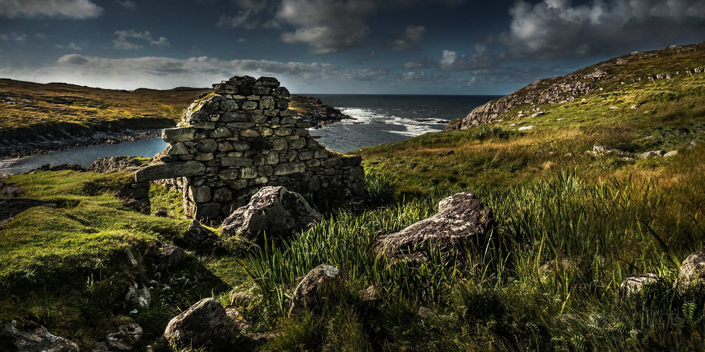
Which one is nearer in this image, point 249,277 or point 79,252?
point 79,252

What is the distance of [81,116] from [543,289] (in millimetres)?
68981

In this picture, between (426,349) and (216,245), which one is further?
(216,245)

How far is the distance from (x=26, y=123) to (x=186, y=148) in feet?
162

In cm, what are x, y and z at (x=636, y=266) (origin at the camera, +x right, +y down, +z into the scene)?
(304, 97, 298)

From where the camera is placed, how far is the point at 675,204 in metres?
4.10

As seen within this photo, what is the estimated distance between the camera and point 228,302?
3969 mm

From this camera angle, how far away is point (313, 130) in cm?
5456

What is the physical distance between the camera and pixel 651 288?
236cm

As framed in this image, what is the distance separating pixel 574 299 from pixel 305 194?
26.8 ft

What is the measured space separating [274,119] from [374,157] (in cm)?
1004

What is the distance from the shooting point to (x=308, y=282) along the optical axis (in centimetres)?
336

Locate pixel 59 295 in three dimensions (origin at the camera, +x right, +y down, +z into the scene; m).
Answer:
(-3.17, 1.29, 3.01)

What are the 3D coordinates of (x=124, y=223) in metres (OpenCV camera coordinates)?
(-4.32, 0.90, 5.29)

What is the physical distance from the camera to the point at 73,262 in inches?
134

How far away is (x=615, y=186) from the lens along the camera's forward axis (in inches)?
210

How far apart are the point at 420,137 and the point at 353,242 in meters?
23.0

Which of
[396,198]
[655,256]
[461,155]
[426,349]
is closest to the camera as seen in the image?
[426,349]

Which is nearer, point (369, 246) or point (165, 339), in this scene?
point (165, 339)

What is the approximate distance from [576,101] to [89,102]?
332 ft

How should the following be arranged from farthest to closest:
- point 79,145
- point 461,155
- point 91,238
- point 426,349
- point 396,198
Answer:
point 79,145, point 461,155, point 396,198, point 91,238, point 426,349

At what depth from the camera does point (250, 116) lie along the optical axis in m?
8.43

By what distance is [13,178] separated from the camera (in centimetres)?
1009
